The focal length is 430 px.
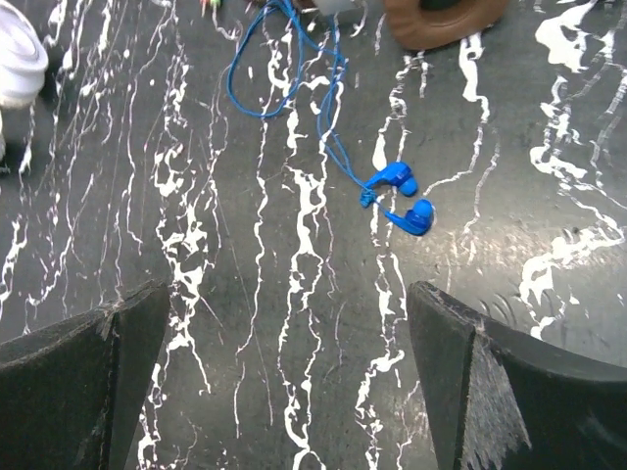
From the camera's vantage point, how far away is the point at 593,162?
0.248 m

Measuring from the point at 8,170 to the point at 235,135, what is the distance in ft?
0.912

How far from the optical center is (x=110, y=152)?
1.279 feet

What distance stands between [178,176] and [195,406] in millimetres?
186

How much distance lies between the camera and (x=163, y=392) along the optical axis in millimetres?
334

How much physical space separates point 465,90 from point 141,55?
292mm

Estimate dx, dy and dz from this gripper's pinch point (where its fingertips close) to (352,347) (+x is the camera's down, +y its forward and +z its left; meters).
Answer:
(0.056, 0.136, -0.036)

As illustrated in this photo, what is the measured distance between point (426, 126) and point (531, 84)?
6.7cm

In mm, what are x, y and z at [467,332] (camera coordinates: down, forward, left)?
(22, 95, -34)

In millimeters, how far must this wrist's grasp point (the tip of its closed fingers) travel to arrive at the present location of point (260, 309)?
171

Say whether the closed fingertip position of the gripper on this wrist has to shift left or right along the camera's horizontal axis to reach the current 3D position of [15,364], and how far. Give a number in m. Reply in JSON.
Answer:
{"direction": "left", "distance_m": 0.042}

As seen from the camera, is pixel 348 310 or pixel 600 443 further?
pixel 348 310

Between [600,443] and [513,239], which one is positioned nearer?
[600,443]

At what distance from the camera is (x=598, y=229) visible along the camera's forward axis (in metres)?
0.243

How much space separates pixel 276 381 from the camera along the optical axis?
301 millimetres

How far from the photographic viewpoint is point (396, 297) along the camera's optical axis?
27.9 centimetres

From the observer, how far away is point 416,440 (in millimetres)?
262

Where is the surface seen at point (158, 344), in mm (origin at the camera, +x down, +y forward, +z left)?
(36, 139, 52)

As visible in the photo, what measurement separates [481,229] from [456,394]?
0.183m

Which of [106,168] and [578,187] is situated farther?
[106,168]

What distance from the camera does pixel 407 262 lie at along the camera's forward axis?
0.279m

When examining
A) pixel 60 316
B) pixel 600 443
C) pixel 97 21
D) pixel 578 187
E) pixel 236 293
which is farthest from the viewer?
pixel 97 21

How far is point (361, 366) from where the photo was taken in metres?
0.281

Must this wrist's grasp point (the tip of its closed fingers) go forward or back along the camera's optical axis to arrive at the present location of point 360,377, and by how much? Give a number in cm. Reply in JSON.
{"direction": "forward", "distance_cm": 13.1}

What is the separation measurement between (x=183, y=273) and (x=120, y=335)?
0.240 m

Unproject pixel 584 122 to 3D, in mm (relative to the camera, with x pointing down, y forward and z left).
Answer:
(-67, 253, -161)

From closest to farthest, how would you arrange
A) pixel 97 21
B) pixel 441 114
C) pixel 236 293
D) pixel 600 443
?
pixel 600 443, pixel 441 114, pixel 236 293, pixel 97 21
